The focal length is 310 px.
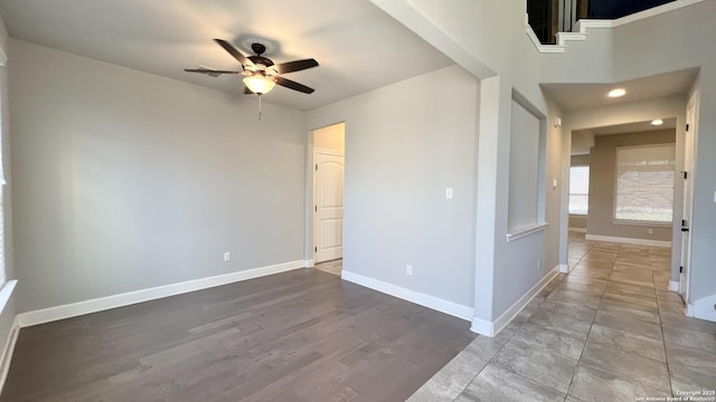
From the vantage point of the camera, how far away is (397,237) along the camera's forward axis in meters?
3.82

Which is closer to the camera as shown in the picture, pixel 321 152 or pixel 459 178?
pixel 459 178

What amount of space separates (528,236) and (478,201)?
1.20 metres

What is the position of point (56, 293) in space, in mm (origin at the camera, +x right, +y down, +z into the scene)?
(-2998, 918, 3039)

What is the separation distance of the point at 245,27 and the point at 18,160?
2.47 m

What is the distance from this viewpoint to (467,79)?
123 inches

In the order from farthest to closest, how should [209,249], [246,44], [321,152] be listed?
[321,152], [209,249], [246,44]

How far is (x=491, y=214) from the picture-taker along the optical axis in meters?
2.72

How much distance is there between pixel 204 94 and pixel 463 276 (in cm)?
385

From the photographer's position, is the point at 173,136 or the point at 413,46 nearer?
the point at 413,46

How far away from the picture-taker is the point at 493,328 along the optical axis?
276 cm

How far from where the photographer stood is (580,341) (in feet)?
8.70

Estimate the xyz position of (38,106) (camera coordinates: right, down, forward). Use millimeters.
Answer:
(-3041, -900, 2910)

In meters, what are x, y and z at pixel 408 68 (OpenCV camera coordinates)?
(0.55, -1.44, 3.31)

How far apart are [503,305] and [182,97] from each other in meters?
4.33

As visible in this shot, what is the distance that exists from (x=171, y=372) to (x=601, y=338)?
3.52 meters

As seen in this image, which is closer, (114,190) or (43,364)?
(43,364)

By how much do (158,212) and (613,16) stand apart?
611 cm

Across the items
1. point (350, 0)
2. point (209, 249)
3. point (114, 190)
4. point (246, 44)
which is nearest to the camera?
point (350, 0)

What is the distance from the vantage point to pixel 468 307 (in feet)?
10.3

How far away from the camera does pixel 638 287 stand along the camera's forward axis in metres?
4.12

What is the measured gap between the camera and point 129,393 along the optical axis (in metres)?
1.96

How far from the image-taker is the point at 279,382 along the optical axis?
6.84 feet
